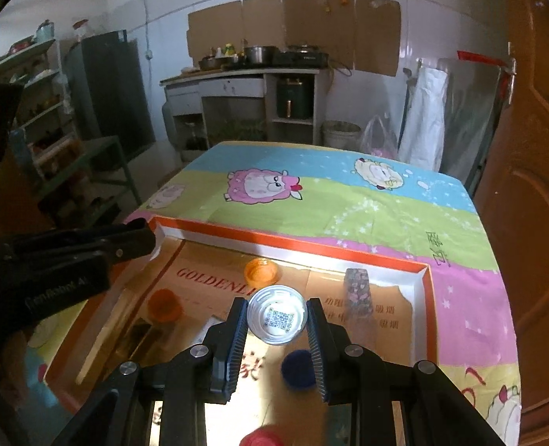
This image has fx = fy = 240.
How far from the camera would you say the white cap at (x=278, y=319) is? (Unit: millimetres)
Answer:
roughly 112 millimetres
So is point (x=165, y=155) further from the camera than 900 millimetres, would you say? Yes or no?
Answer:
yes
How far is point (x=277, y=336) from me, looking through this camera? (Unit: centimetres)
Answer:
roughly 10.7 centimetres
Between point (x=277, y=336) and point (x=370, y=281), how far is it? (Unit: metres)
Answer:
roughly 0.138 metres
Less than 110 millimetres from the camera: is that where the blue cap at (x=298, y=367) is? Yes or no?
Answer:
no
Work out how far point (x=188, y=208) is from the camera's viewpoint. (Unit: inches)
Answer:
roughly 12.9 inches
